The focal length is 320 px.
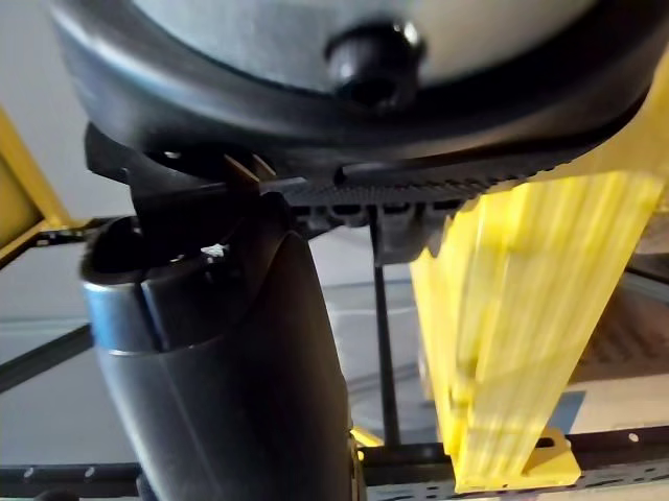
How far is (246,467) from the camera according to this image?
0.219 feet

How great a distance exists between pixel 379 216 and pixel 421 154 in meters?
0.030

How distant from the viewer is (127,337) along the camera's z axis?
0.057 meters

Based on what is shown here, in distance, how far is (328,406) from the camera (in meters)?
0.077

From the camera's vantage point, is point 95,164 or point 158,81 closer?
point 158,81

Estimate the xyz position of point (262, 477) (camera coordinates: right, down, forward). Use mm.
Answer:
(-16, 46, 66)

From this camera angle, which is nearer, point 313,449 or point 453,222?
point 313,449

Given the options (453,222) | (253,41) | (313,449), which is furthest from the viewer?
(453,222)

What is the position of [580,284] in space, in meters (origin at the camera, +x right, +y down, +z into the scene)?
(0.079, 0.009, 0.105)

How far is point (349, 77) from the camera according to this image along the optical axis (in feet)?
0.159

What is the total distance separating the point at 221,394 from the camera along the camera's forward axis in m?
0.061

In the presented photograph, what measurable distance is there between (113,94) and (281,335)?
5.3 cm

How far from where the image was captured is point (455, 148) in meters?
0.060

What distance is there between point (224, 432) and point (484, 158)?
7.6cm

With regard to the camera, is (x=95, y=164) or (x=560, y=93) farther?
(x=95, y=164)

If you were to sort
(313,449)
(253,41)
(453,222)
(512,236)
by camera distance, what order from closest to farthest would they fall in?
1. (253,41)
2. (313,449)
3. (512,236)
4. (453,222)

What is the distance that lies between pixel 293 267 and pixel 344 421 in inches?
1.87

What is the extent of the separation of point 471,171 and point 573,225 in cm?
5.1

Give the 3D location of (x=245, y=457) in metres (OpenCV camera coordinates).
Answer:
(-0.020, 0.042, 0.066)

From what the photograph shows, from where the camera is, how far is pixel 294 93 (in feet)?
0.170

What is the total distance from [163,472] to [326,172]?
72 millimetres

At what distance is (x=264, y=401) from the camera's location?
0.063 m

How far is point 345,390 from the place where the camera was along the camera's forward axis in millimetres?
89
